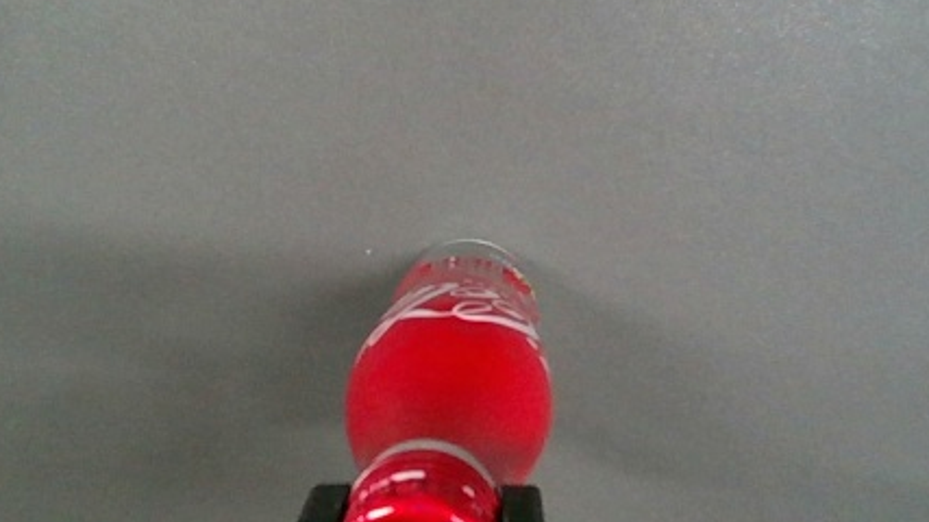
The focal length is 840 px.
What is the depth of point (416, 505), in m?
0.130
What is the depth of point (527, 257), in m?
0.311
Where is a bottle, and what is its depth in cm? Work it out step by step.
Location: (449, 396)
Edges: (349, 438), (542, 447)
Apparent span = sqrt((542 - 349)**2 + (447 - 438)**2) = 193 px
Physical span ~ 4.4 cm
Distance = focal length * physical span / apparent span = 840 * 4.4 / 193 = 19.2 cm
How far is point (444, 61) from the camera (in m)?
0.301
